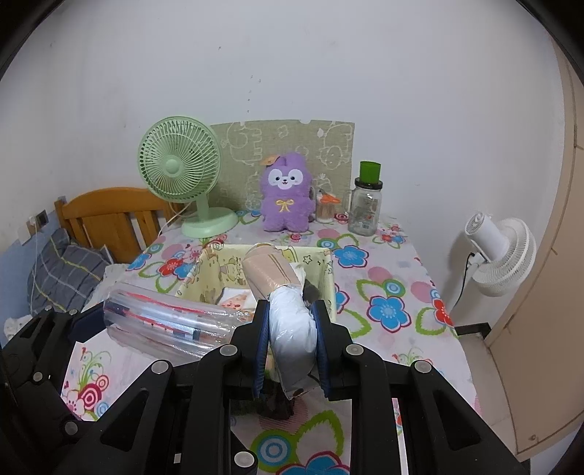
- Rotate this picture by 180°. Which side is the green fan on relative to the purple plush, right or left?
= right
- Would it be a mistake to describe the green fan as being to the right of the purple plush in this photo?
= yes
